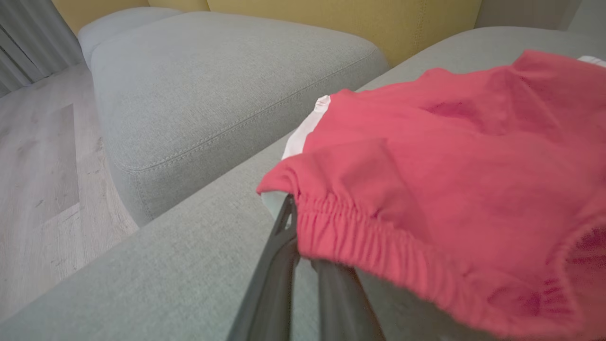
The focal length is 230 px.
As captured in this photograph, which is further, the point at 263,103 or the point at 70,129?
the point at 70,129

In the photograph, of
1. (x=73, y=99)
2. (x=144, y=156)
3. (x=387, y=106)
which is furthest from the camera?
(x=73, y=99)

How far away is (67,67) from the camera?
2164 mm

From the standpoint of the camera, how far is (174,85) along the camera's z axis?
386mm

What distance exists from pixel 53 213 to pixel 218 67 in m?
0.841

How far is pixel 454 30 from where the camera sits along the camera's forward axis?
20.42 inches

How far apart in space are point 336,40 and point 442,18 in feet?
0.785

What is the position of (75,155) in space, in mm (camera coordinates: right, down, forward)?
(-1009, -114, 979)

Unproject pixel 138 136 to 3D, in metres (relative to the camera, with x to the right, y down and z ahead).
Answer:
(-0.233, -0.063, 0.320)

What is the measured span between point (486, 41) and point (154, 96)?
0.519 metres

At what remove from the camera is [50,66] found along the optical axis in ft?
6.892

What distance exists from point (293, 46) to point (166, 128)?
28.2 centimetres

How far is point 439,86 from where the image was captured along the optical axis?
0.593ft

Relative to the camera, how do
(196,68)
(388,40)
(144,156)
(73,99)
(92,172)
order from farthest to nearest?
(73,99), (92,172), (388,40), (196,68), (144,156)

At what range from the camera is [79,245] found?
0.643 meters

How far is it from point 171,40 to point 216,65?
29.5 centimetres

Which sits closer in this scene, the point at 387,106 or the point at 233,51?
the point at 387,106

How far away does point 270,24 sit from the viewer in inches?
23.67

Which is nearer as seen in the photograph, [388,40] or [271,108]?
[271,108]

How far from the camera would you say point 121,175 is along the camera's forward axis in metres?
0.314

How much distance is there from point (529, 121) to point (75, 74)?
295.2 cm

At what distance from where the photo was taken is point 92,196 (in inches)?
30.63

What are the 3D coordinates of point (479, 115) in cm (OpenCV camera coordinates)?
(12.6, -4.7, 16.1)
